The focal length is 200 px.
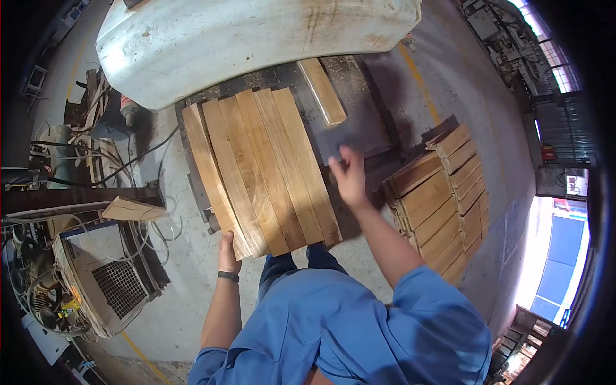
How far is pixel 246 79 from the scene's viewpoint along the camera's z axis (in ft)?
1.724

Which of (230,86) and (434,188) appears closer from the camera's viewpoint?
(230,86)

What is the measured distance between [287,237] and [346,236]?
110.7 cm

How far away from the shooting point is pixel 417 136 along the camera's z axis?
1556 millimetres

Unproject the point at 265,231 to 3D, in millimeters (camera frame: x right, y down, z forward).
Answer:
(-98, 78, 523)

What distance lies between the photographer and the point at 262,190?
0.513 meters

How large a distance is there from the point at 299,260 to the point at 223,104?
1.200 metres

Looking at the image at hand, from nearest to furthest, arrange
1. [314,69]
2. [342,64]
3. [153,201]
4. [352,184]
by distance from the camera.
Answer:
[352,184], [314,69], [342,64], [153,201]

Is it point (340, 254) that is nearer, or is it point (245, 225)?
point (245, 225)

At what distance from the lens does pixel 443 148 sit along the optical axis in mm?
1152

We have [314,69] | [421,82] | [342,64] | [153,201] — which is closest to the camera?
[314,69]

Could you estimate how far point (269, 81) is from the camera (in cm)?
53.7

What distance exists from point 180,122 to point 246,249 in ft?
1.438

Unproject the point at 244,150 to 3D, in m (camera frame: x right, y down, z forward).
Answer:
(-0.153, -0.139, 0.495)

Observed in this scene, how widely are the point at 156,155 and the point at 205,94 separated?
3.491 ft

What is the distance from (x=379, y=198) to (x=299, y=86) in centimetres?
106.6

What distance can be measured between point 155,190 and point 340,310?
1.579m

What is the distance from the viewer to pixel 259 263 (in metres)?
1.454

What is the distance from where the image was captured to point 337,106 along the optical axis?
0.523 metres

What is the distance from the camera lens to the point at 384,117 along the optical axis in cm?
60.0

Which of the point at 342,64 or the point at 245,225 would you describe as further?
the point at 342,64

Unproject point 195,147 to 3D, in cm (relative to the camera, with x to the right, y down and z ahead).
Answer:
(-29.2, -15.1, 47.0)

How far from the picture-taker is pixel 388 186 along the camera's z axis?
1273mm
